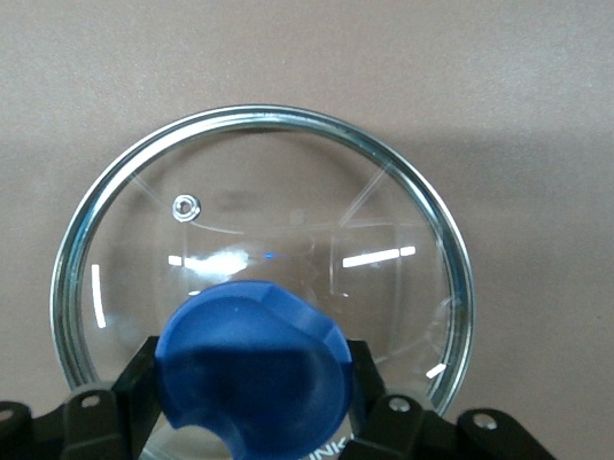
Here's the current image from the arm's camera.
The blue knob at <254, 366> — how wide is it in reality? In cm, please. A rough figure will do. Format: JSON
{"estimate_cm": 6}
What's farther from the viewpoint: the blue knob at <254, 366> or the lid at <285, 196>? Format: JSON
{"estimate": "lid"}
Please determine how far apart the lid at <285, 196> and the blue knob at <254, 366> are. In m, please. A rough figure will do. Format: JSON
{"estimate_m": 0.09}
